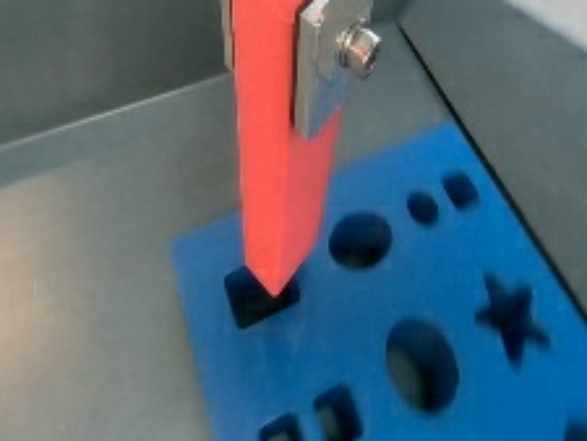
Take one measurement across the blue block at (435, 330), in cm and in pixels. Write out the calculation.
Real size ≈ 23.2 cm
Edges: (204, 386), (567, 299)
Apparent size = sqrt((567 - 204)^2 + (386 - 299)^2) = 373 px
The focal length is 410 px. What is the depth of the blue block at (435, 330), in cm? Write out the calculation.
Distance = focal length * real size / apparent size = 410 * 23.2 / 373 = 25.5 cm
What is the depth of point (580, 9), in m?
0.06
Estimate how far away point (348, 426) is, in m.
0.25
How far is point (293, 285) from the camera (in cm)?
26.7
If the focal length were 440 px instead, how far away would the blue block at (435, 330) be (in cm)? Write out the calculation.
Distance = focal length * real size / apparent size = 440 * 23.2 / 373 = 27.4 cm
